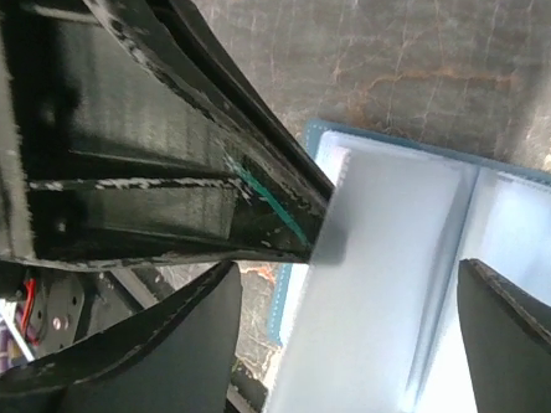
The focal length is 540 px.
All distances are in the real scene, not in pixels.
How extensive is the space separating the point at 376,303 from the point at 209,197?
0.063m

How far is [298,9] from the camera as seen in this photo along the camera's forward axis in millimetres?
246

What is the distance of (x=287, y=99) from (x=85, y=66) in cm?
13.2

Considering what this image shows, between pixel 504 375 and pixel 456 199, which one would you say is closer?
pixel 504 375

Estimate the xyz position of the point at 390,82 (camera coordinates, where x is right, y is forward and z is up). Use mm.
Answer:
(46, 209, 49)

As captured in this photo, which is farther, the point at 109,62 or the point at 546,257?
the point at 546,257

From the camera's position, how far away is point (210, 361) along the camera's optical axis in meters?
0.119

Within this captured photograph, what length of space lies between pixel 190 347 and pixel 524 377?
6.2cm

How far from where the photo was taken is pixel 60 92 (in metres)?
0.132

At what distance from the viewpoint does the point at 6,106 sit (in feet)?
0.393

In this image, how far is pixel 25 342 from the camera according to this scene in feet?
1.448

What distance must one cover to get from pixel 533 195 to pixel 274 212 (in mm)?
79

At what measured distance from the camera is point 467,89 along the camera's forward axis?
0.608 feet

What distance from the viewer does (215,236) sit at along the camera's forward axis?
14.9 cm

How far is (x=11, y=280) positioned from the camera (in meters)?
0.415

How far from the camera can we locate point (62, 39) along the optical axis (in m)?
0.126

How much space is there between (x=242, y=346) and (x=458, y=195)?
147 millimetres

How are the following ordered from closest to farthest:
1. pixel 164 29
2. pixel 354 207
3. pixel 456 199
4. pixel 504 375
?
1. pixel 504 375
2. pixel 164 29
3. pixel 354 207
4. pixel 456 199

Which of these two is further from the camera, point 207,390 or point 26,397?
point 207,390

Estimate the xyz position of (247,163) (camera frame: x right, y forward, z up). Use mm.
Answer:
(-6, 137, 11)

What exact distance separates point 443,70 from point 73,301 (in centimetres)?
29.5

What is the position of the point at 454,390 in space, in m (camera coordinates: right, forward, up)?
(0.062, 0.178, -0.064)

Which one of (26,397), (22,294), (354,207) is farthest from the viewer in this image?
(22,294)
